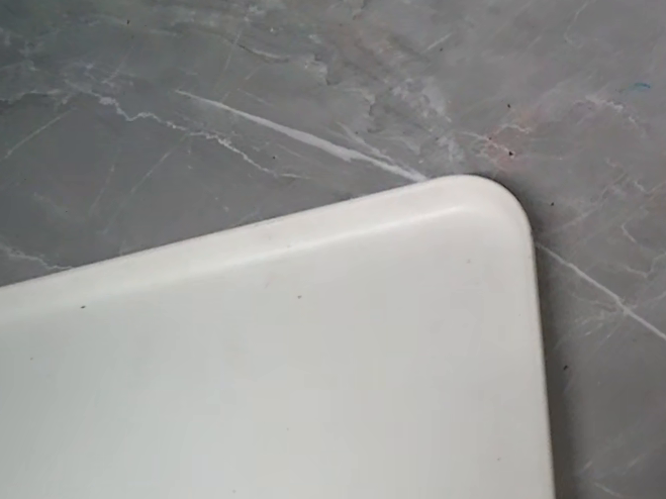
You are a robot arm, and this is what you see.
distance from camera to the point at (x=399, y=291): 28 cm
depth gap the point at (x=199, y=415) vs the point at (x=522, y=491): 9 cm
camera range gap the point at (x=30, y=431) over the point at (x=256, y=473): 7 cm
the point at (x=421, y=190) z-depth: 29 cm
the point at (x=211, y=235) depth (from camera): 35 cm
